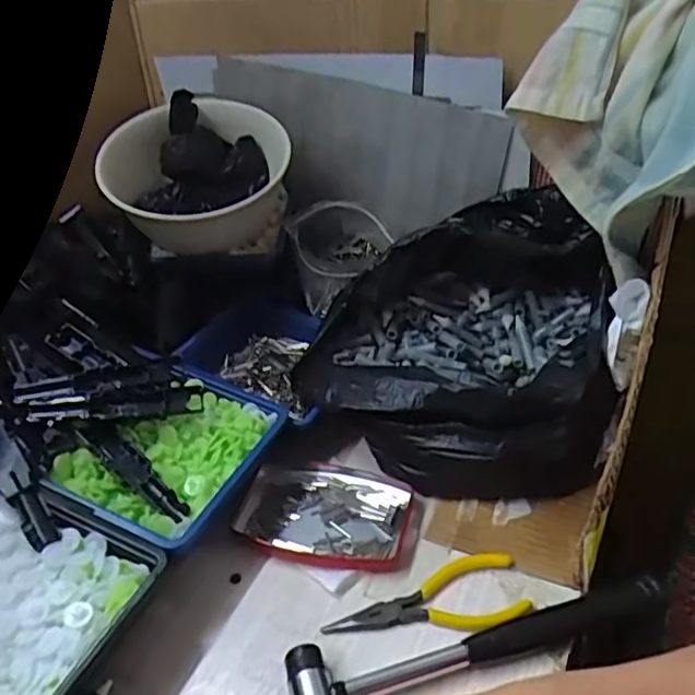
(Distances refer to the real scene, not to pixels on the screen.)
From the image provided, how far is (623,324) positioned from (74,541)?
1.303ft

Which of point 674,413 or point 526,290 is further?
point 674,413

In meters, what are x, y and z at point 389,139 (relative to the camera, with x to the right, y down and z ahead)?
(0.039, -0.193, 0.615)

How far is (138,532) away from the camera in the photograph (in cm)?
41.8

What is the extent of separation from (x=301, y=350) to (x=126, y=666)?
29.2 cm

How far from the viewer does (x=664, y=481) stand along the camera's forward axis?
820 millimetres

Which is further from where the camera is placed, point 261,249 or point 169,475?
point 261,249

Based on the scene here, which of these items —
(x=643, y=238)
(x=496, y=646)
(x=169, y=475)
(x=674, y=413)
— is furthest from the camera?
(x=674, y=413)

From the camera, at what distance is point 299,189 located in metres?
0.662

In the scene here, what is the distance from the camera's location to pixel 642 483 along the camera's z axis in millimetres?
832

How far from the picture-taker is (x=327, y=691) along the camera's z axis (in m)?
0.366

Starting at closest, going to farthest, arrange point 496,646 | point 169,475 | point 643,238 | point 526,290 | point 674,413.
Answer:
1. point 496,646
2. point 169,475
3. point 643,238
4. point 526,290
5. point 674,413

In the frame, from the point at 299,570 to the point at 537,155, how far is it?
38.5 cm

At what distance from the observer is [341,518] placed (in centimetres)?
48.5

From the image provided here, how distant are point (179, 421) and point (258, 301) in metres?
0.165

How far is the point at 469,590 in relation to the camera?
428 mm

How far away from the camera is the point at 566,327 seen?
1.803 feet

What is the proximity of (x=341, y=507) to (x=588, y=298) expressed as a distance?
26.7 cm

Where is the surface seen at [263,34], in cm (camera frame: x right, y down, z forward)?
(-9.9, -37.2, 78.8)

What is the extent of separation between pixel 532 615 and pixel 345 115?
44.8 centimetres

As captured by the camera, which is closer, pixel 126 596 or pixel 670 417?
pixel 126 596

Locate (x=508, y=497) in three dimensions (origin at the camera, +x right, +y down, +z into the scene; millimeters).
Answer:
(116, 108, 478)

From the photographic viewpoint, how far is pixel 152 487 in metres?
0.447
